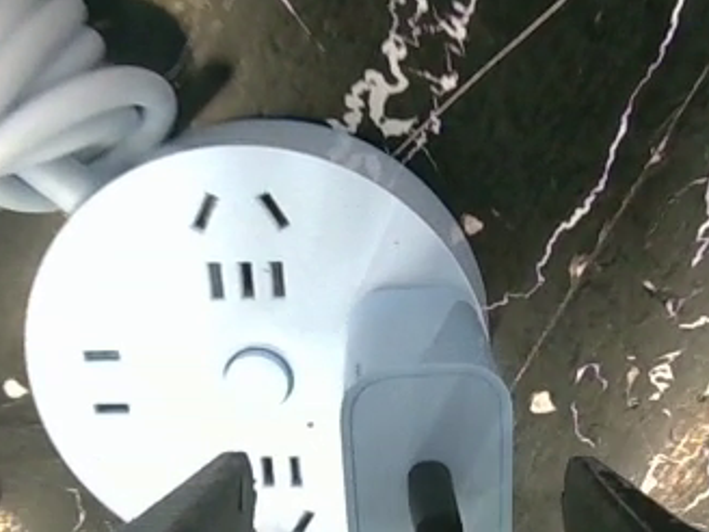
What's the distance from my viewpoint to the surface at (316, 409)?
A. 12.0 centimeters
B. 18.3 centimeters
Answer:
B. 18.3 centimeters
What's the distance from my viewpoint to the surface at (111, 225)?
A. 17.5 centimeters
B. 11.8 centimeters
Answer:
A. 17.5 centimeters
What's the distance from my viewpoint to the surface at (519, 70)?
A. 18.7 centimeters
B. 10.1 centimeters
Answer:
A. 18.7 centimeters
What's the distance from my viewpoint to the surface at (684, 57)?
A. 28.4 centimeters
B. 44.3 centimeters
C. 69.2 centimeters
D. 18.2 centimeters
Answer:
D. 18.2 centimeters
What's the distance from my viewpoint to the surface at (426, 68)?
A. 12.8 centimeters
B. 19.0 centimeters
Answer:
B. 19.0 centimeters
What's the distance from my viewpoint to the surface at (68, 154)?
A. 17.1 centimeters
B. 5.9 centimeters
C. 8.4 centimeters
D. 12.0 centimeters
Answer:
A. 17.1 centimeters
